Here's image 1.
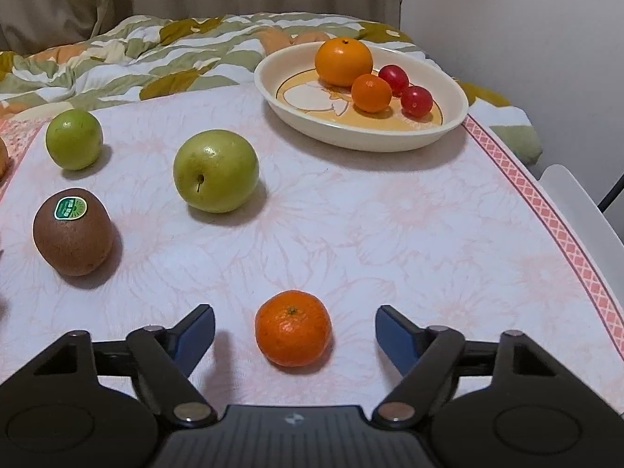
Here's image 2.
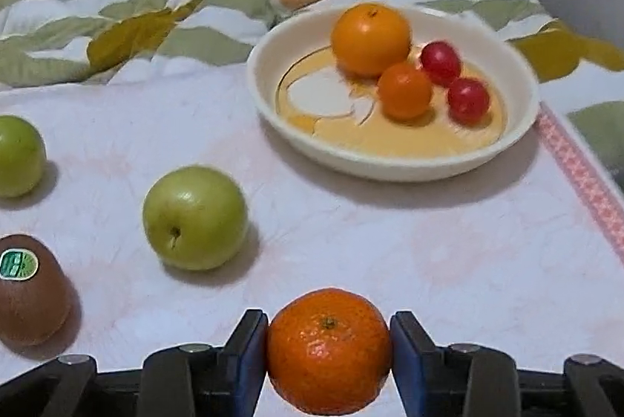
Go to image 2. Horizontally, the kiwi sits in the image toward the left.
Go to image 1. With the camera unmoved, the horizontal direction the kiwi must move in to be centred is right.
